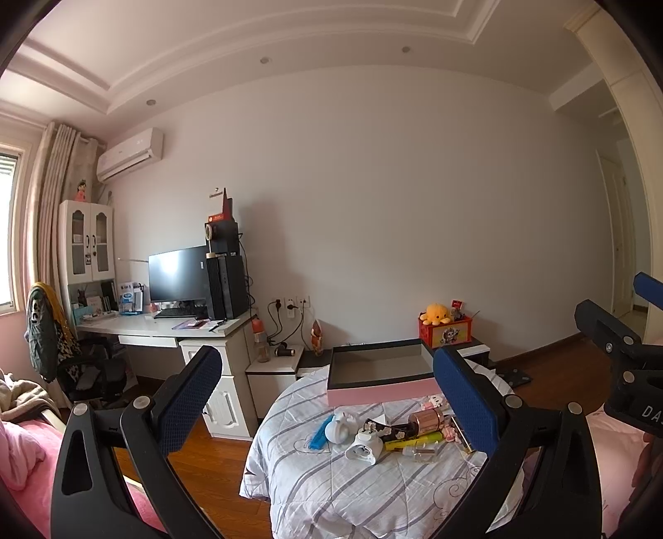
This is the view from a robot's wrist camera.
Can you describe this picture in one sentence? Black gripper arms with blue pads reach into a bedroom where small items and an open pink box sit on a white quilt, with a computer desk against the wall behind.
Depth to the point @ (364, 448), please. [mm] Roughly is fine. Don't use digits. Three hundred fifty-four millimetres.
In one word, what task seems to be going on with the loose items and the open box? Packing
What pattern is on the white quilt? Grey stripes
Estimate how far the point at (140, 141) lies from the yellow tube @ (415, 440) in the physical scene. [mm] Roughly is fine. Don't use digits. Two thousand five hundred twenty-seven millimetres.
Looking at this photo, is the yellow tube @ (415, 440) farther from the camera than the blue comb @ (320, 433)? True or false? False.
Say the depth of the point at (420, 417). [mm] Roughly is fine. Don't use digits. Three hundred fifty-nine millimetres.
